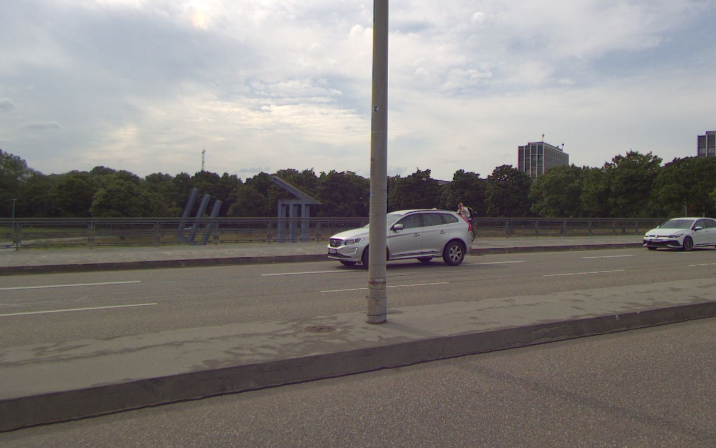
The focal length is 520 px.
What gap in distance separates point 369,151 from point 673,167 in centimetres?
8167

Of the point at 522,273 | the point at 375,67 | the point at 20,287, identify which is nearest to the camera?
the point at 375,67

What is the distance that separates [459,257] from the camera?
16.6 metres

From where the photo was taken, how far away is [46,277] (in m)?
11.1

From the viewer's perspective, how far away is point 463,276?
432 inches

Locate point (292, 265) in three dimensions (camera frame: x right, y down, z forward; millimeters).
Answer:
(-1749, 1048, 13851)

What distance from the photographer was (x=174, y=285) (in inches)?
373

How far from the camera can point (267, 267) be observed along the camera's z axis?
13282 mm

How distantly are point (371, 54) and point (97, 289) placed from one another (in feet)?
22.1

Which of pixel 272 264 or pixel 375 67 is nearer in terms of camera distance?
pixel 375 67

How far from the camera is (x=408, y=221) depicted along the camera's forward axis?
15208 millimetres

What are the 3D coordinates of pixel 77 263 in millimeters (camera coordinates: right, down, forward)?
(-7617, 1023, 14137)

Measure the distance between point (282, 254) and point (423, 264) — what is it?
5.08m

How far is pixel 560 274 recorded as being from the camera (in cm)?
1145

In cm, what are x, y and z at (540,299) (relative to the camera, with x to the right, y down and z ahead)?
(226, 89, 643)

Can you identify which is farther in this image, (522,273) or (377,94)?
(522,273)

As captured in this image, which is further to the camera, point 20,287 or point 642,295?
point 20,287

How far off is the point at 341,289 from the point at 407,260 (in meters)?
6.87

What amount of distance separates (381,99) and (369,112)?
6.9 inches

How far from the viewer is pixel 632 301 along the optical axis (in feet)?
21.3

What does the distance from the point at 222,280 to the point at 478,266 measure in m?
6.76

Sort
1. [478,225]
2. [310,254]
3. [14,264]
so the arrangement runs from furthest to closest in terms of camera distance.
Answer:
[310,254] → [478,225] → [14,264]

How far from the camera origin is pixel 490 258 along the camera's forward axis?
16.6 metres
